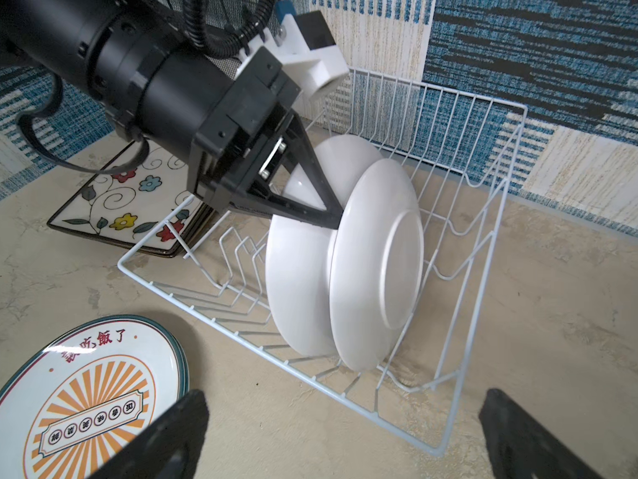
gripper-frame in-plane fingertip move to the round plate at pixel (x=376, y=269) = right 24 mm; down 33 mm
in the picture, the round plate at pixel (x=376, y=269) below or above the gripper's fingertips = above
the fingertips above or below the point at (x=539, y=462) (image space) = above
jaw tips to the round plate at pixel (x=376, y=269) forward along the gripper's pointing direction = 143 mm
